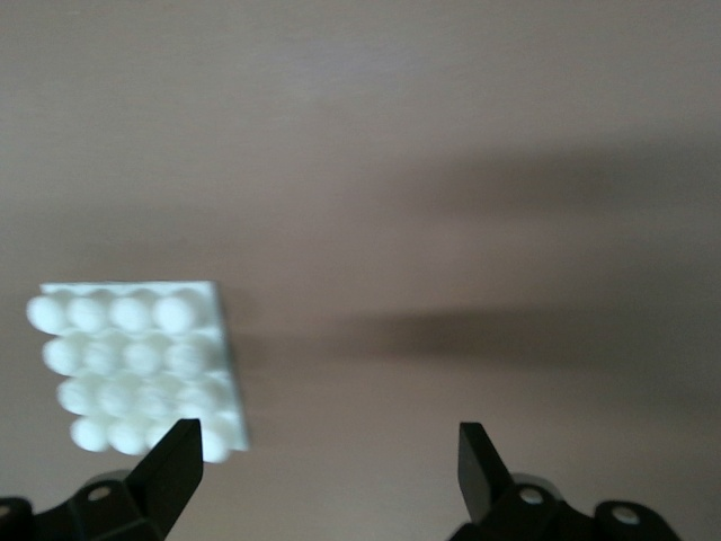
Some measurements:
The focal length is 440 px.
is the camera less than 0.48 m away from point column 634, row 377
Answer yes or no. Yes.
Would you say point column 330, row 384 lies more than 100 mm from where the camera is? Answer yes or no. Yes.
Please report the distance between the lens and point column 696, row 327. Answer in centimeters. ~22.3 cm.
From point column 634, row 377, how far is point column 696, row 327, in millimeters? ~40 mm.
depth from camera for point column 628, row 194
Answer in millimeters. ~210 mm.
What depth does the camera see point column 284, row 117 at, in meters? ~0.234 m.
